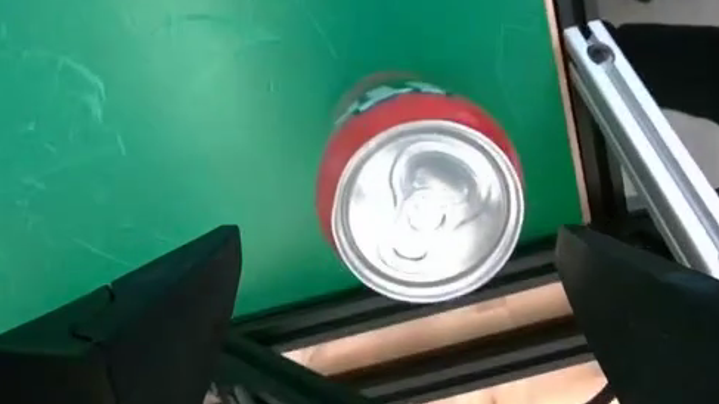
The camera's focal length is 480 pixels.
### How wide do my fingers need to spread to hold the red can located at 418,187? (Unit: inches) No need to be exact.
My estimate is 3 inches.

